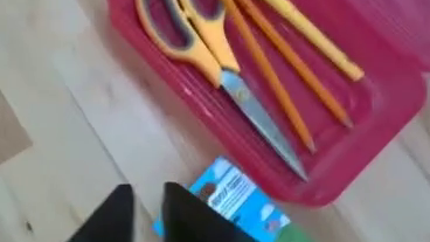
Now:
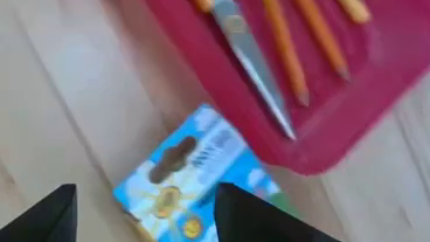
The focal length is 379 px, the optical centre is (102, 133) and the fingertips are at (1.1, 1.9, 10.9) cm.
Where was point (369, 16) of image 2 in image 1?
[363, 75]
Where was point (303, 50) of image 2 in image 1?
[306, 108]
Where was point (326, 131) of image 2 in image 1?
[335, 170]
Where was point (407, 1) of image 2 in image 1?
[392, 60]
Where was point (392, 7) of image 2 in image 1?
[382, 66]
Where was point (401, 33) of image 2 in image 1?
[394, 85]
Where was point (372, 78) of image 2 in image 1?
[373, 123]
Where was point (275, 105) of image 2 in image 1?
[285, 153]
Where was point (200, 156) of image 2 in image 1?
[218, 196]
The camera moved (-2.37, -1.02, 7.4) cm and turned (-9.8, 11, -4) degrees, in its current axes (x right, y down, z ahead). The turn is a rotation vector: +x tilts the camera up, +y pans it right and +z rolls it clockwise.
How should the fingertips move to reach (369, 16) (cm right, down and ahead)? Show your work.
Same point in image 1: (363, 75)
Lens distortion: small
Corrected for the turn = (363, 75) rotated by (9.8, -11, 4) degrees = (279, 31)
Disparity in x = 279 - 369 = -90 px
Pixels from centre = 279 - 102 = 177 px
Depth = (focal length · move right - pixels from centre · move ahead) / disparity = (379 · (-2.37) - 177 · 7.4) / (-90) = (-898.23 - 1309.8) / (-90) = -2208.03 / (-90) = 24.5 cm
Right of the camera ≈ 17.5 cm
Down from the camera ≈ -7.7 cm
Offset = (right, down, depth) - fingertips = (17.5, -7.7, 24.5) - (1.1, 1.9, 10.9) = (16.4, -9.6, 13.6) cm
Is that point where the fingertips would close? no
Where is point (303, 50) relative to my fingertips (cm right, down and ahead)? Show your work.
Same point in image 1: (306, 108)
Lens distortion: small
Corrected for the turn = (306, 108) rotated by (9.8, -11, 4) degrees = (227, 57)
Disparity in x = 227 - 303 = -76 px
Pixels from centre = 227 - 102 = 125 px
Depth = (focal length · move right - pixels from centre · move ahead) / disparity = (379 · (-2.37) - 125 · 7.4) / (-76) = (-898.23 - 925) / (-76) = -1823.23 / (-76) = 24.0 cm
Right of the camera = (x - centre x) · depth / focal length = (303 - 102) · 24.0 / 379 = 12.7 cm
Down from the camera = (y - centre y) · depth / focal length = (50 - 133) · 24.0 / 379 = -5.3 cm
Offset = (right, down, depth) - fingertips = (12.7, -5.3, 24.0) - (1.1, 1.9, 10.9) = (11.6, -7.2, 13.1) cm
Is that point where the fingertips would close? no
